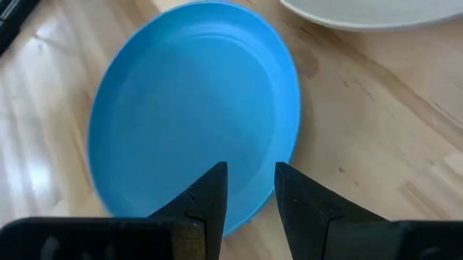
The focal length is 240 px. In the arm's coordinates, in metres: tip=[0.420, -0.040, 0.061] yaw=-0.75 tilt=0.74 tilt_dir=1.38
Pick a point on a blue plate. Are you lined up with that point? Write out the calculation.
Blue plate: at (197, 105)
Spot straight below the gripper: (290, 180)
Gap right in the picture ≈ -0.075 m
Gap up in the picture ≈ 0.067 m
Picture right, in the arm's axes = (cos(yaw), sin(yaw)) = (cos(-0.75), sin(-0.75)) = (0.732, -0.682)
Picture up, in the arm's axes = (-sin(yaw), cos(yaw)) = (0.682, 0.732)
Move = gap right × picture right + gap up × picture up = -0.075 × (0.732, -0.682) + 0.067 × (0.682, 0.732) = (-0.009, 0.100) m
Goal = tip + move = (0.420, -0.040) + (-0.009, 0.100) = (0.411, 0.060) m
Distance to move = √((-0.009)² + 0.100²) = 0.100 m
Lined up (within 0.02 m)? 0.100 ≥ 0.02, so no
